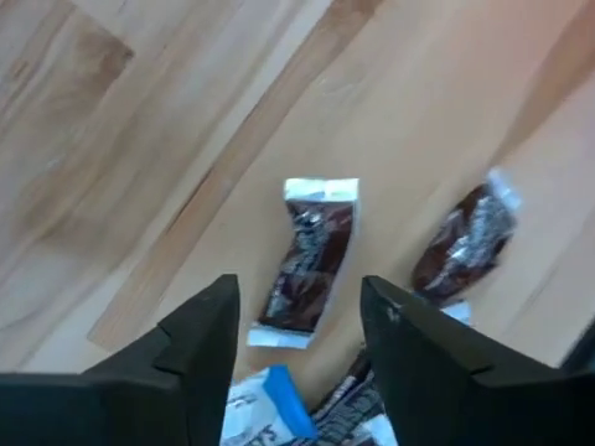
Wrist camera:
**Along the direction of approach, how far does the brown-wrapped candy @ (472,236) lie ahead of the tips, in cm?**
7.0

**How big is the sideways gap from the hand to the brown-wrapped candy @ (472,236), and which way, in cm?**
8.1 right

